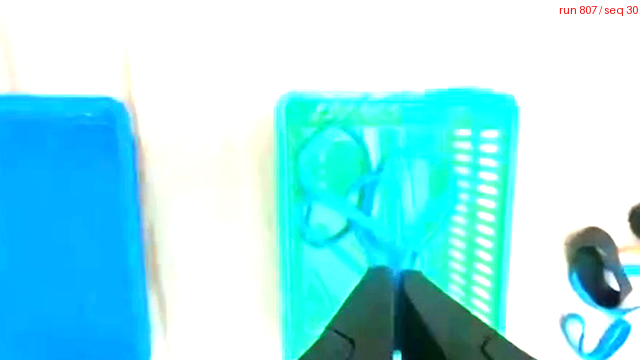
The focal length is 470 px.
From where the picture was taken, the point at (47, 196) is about 25.0 cm away.
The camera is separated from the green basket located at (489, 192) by 23.5 cm.
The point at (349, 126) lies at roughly 26.0 cm from the camera.
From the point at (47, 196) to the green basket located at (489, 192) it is 22.5 cm.
